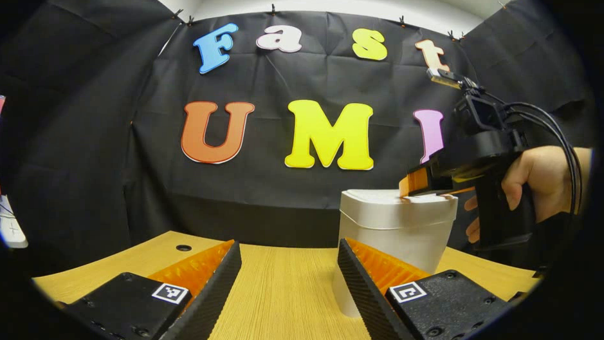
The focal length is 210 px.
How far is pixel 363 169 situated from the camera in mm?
692

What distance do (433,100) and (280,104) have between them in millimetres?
682

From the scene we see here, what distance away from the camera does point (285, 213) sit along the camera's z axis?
65.6 centimetres

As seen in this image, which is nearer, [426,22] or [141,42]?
[141,42]

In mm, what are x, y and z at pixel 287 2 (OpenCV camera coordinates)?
(-64, -985, 725)

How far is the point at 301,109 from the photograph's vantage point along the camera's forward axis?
685 millimetres

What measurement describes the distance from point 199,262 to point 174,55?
941 mm

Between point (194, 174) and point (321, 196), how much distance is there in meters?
0.435

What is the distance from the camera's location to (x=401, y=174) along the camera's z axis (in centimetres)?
70.7

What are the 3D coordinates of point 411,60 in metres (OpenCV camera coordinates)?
(0.523, -0.570, 0.734)

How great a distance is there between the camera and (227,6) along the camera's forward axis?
688mm

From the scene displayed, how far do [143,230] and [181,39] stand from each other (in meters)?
0.940

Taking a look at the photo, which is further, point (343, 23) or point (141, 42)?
point (343, 23)

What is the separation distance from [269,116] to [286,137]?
0.335ft

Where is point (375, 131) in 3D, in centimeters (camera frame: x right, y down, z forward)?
(27.3, -15.8, 70.8)

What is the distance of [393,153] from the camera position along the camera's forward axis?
71.0cm

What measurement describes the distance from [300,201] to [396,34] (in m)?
1.023

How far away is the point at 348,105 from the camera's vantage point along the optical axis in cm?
70.4

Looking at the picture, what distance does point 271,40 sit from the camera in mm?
693

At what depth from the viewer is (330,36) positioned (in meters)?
0.725
